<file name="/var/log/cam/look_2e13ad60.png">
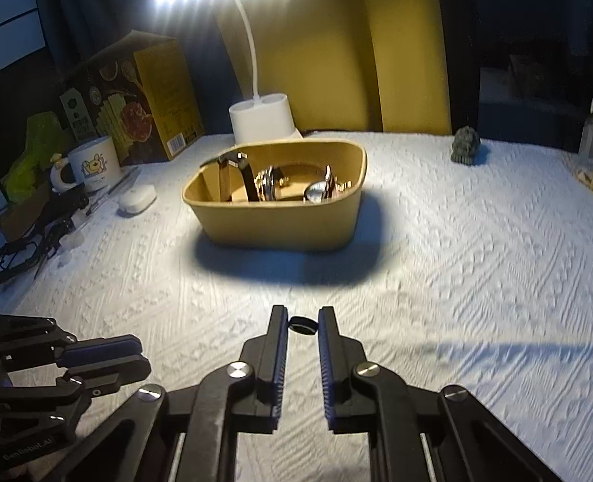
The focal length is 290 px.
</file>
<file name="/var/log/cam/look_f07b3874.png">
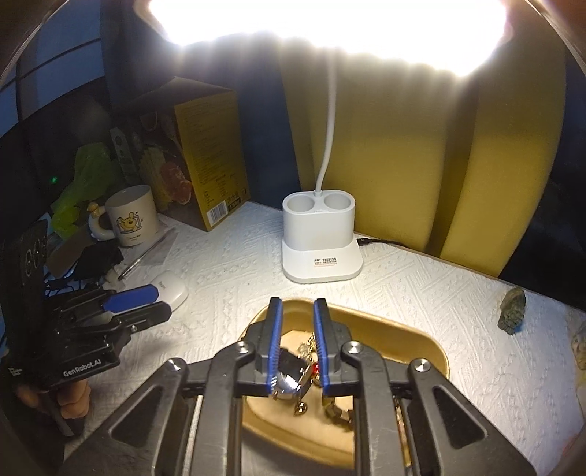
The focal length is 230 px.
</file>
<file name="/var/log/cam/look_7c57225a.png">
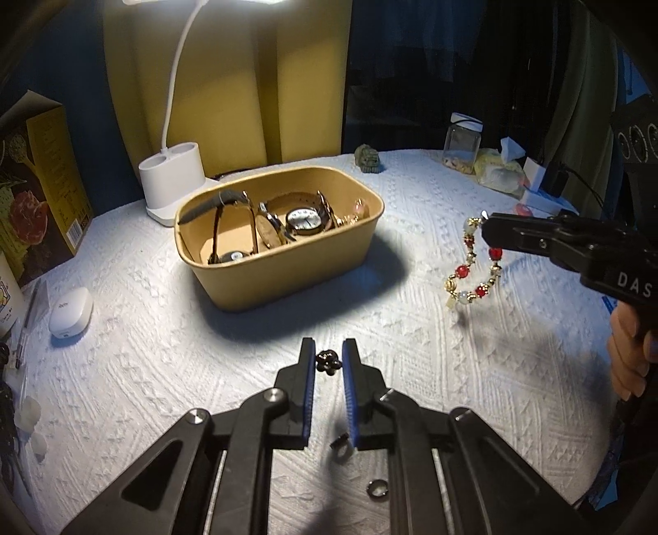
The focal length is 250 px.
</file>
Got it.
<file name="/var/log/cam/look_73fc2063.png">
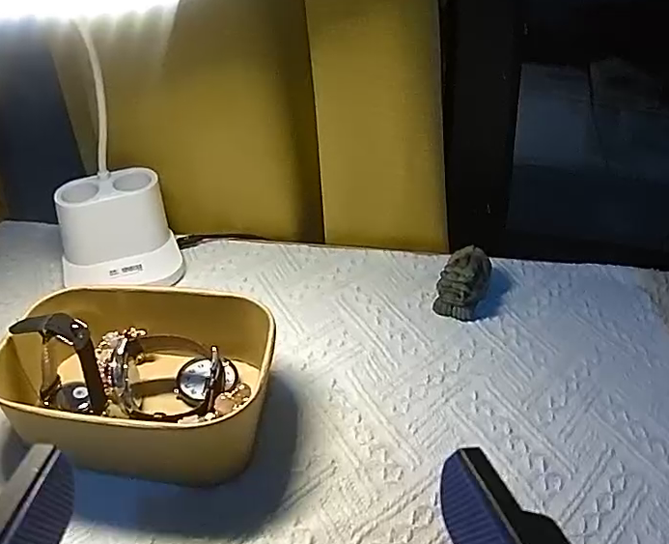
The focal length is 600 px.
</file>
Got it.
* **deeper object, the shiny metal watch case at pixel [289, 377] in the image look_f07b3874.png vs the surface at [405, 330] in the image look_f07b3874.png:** surface at [405, 330] in the image look_f07b3874.png
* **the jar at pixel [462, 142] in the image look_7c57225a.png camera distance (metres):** 0.375
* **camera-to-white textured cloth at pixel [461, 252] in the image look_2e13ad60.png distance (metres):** 0.210
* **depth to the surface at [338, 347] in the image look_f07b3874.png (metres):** 0.080
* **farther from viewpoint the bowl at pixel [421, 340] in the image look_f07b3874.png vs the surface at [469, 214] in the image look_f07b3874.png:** surface at [469, 214] in the image look_f07b3874.png
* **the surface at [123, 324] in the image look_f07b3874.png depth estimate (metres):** 0.122
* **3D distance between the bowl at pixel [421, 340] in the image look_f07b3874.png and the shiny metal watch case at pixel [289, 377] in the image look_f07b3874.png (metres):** 0.111
